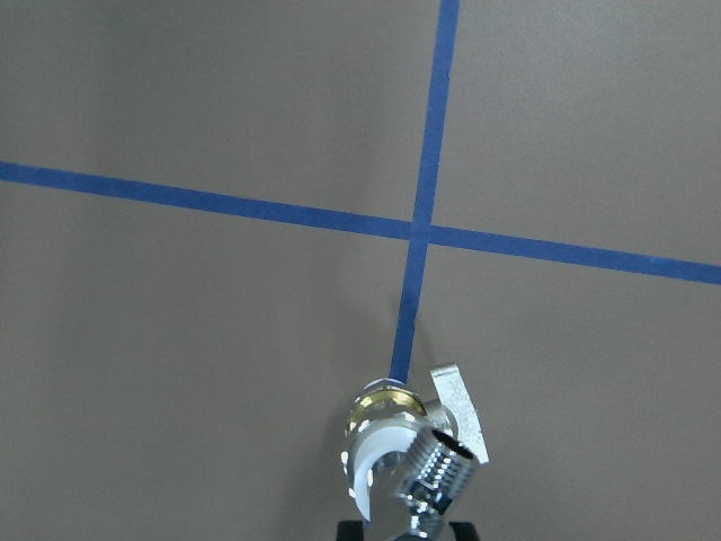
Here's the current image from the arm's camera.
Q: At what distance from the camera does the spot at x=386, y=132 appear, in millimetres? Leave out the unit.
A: 272
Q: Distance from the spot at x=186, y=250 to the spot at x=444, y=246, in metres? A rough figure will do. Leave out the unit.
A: 0.14
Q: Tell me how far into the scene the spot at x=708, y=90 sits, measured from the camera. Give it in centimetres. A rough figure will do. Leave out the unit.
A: 27
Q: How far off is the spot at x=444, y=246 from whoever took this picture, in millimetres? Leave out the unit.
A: 275
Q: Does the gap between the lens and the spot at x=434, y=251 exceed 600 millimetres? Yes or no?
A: No.
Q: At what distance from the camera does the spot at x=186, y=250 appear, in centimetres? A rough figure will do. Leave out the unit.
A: 28
